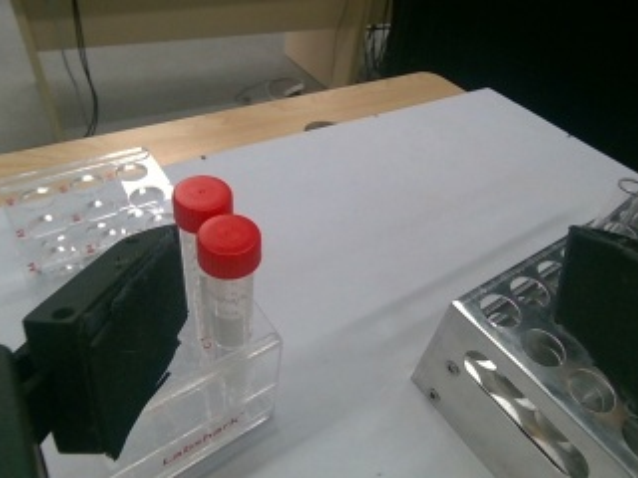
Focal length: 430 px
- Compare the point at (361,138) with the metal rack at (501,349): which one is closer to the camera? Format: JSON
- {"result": "metal rack at (501,349)"}
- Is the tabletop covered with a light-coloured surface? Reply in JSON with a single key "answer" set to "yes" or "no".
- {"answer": "yes"}
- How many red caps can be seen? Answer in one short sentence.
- There are two red caps.
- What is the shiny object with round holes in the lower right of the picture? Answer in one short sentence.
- It is a metal test tube rack.
